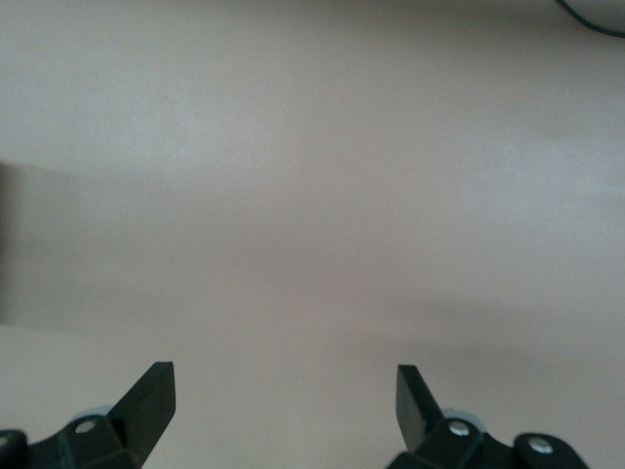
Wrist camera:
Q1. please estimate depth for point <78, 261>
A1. 23.0 inches

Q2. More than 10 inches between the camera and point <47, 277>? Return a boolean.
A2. true

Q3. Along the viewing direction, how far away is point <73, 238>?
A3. 22.8 inches

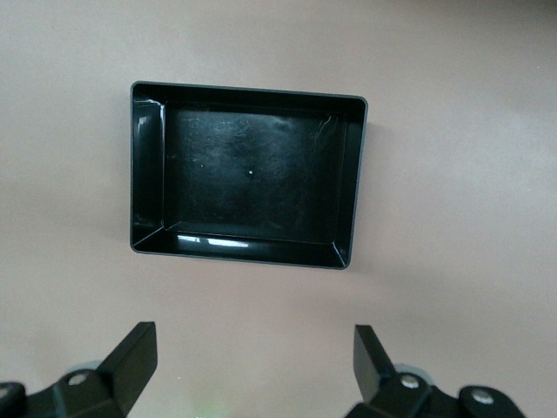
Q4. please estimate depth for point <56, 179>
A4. 22.9 inches

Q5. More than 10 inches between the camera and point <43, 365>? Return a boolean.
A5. true

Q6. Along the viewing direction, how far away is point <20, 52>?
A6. 21.6 inches

